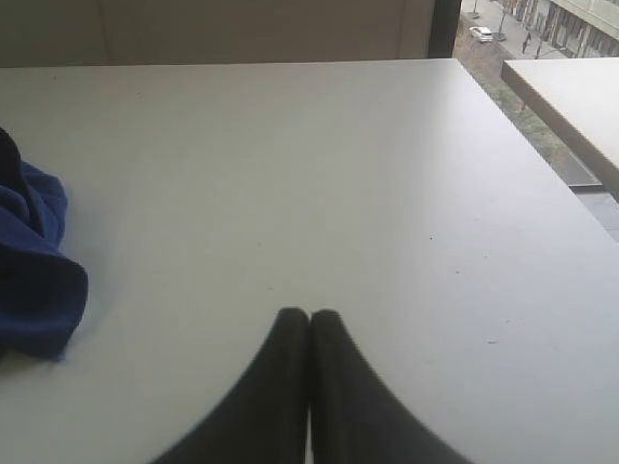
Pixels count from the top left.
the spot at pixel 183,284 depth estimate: 36.3 centimetres.
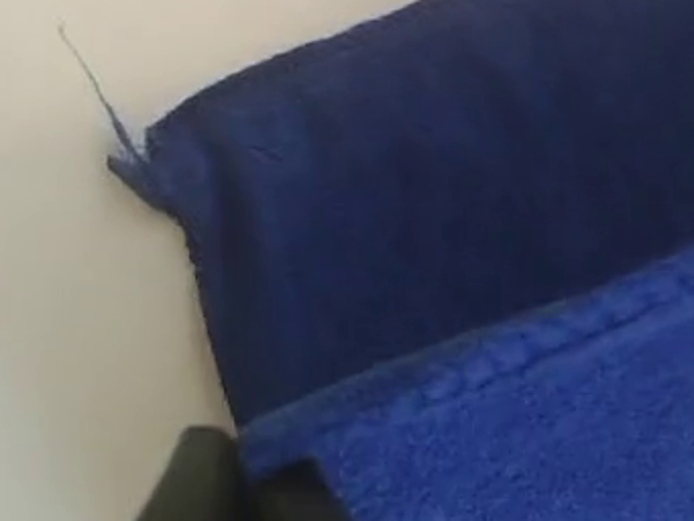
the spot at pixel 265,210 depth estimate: 27.6 centimetres.
